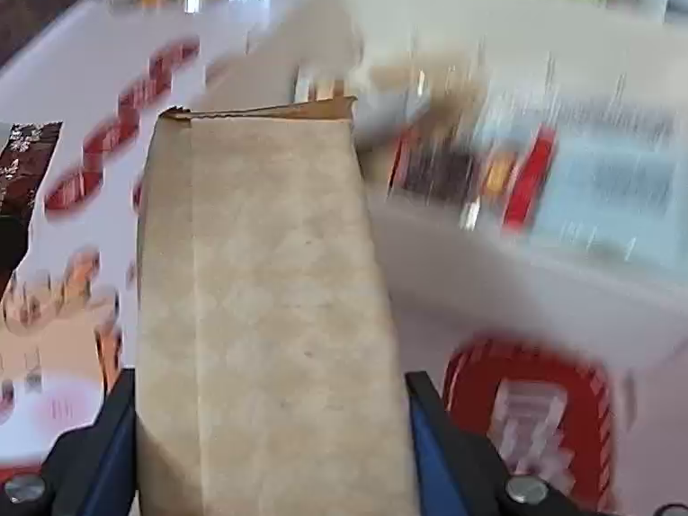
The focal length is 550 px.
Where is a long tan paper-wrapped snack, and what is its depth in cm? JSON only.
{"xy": [273, 429], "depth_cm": 9.9}
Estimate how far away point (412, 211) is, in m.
0.23
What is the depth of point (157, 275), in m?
0.12
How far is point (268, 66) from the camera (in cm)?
37.0
